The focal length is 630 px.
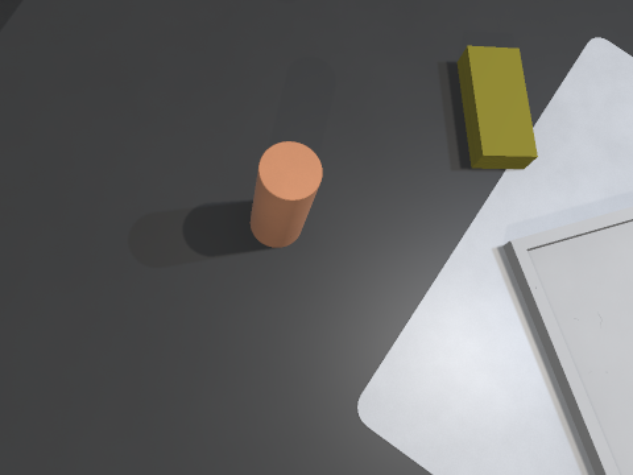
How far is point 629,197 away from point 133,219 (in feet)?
1.033

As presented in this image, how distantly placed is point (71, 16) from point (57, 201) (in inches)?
4.83

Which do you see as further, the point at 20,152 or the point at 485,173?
the point at 485,173

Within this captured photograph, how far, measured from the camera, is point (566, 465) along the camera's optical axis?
35.3cm

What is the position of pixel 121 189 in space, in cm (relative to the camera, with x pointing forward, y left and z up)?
(36.5, 11.1, 2.8)

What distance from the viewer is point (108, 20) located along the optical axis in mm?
398

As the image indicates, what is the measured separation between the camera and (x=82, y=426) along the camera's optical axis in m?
0.322

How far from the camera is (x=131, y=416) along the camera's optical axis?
32.7 cm

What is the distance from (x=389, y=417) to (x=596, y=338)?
136 mm

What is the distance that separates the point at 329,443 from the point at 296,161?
0.495ft

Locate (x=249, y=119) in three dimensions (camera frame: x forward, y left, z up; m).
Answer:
(0.391, 0.041, 0.073)

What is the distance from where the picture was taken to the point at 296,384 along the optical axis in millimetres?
345

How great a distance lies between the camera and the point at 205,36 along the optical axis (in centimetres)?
40.5

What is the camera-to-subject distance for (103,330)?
0.339 meters

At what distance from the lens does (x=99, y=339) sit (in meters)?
0.337

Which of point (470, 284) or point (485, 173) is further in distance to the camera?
point (485, 173)
